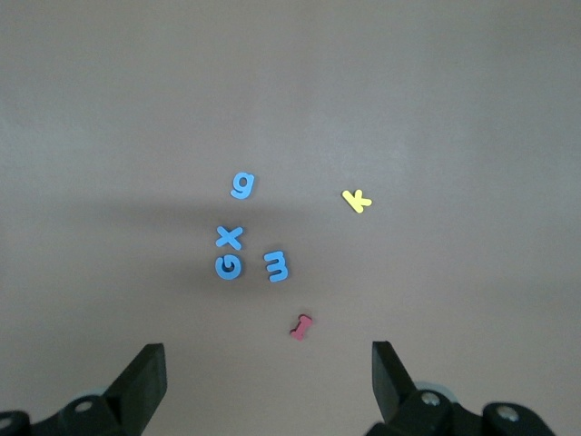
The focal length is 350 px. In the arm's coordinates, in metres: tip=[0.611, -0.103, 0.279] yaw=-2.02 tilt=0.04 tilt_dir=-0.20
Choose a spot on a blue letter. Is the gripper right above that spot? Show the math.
Blue letter: pixel (241, 191)
Going straight down, the gripper lands at: (283, 249)
Error right in the picture ≈ -0.050 m
Error up in the picture ≈ 0.072 m
Picture right, in the arm's axes = (cos(yaw), sin(yaw)) = (cos(-2.02), sin(-2.02)) = (-0.434, -0.901)
Picture up, in the arm's axes = (-sin(yaw), cos(yaw)) = (0.901, -0.434)
Move = error right × picture right + error up × picture up = -0.050 × (-0.434, -0.901) + 0.072 × (0.901, -0.434) = (0.087, 0.014) m
Target = tip + move = (0.611, -0.103) + (0.087, 0.014) = (0.698, -0.089) m
Length of the move = √(0.087² + 0.014²) = 0.088 m
Lined up (within 0.02 m)? 0.088 ≥ 0.02, so no
